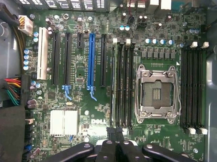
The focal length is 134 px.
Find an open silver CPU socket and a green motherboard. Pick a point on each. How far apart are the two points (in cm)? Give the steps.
Open silver CPU socket: pixel (156, 91), depth ≈ 23.4 cm
Green motherboard: pixel (84, 111), depth ≈ 23.1 cm
Offset in the image plane ≈ 13.0 cm
Depth offset = 23.4 - 23.1 = 0.3 cm
Distance = sqrt(offset in the image plane^2 + depth offset^2) = sqrt(13.0^2 + 0.3^2) = 13.0 cm
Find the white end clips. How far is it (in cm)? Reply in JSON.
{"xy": [115, 40], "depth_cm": 21.7}
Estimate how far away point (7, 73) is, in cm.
19.9
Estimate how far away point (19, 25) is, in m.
0.193
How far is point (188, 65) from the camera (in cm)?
23.6
